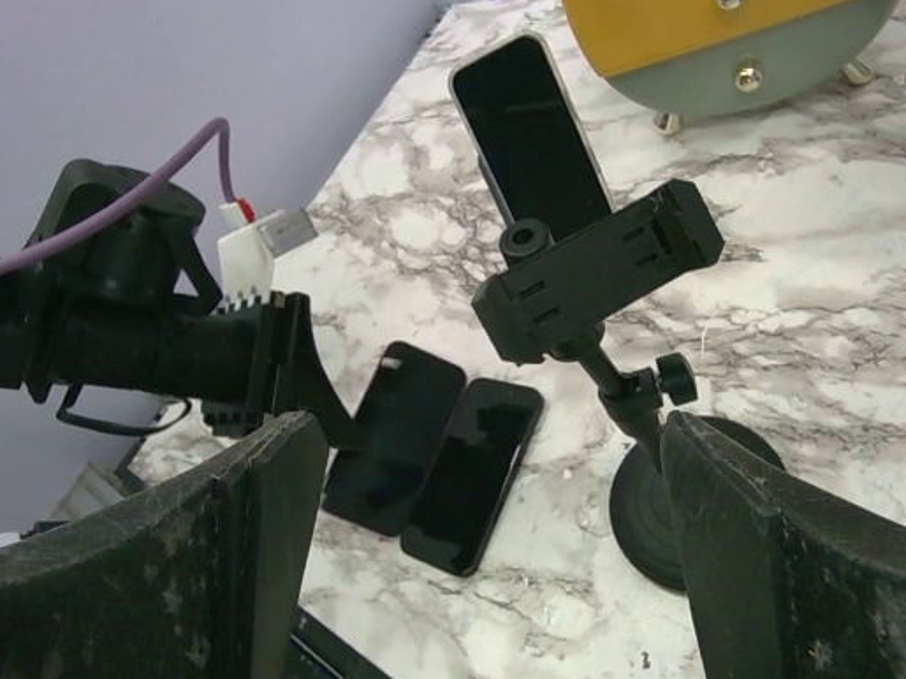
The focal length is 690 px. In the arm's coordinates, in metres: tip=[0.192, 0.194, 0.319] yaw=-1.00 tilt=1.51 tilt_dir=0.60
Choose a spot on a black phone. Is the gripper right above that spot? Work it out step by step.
Black phone: at (539, 167)
Where the gripper would land: (758, 676)
Error right in the picture ≈ -0.065 m
Error up in the picture ≈ 0.317 m
Picture right, in the arm's axes = (cos(yaw), sin(yaw)) = (cos(-1.00), sin(-1.00)) = (0.540, -0.841)
Picture up, in the arm's axes = (-sin(yaw), cos(yaw)) = (0.841, 0.540)
Move = error right * picture right + error up * picture up = -0.065 * (0.540, -0.841) + 0.317 * (0.841, 0.540) = (0.231, 0.226) m
Target = tip + move = (0.192, 0.194) + (0.231, 0.226) = (0.423, 0.420) m
Distance to move = sqrt(0.231^2 + 0.226^2) = 0.323 m
Lined up (within 0.02 m)? 0.323 >= 0.02, so no
